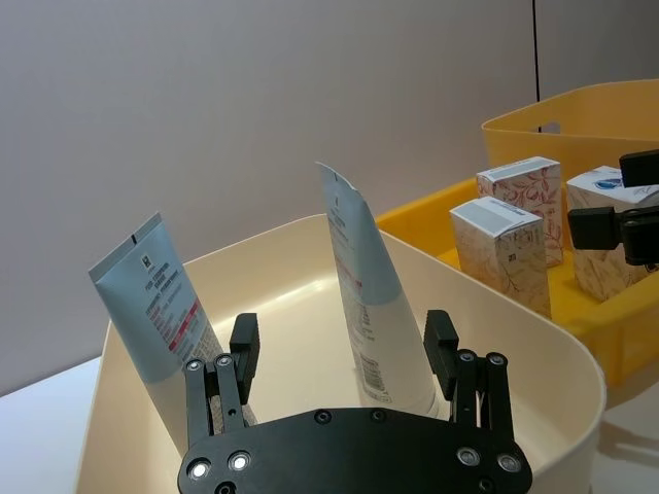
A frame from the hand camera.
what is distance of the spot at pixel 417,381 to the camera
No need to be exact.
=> 9 inches
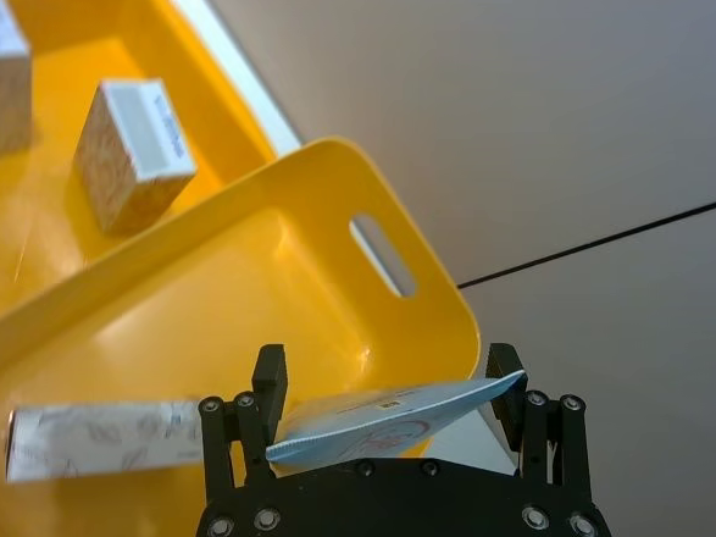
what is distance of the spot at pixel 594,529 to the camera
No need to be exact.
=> 4 inches
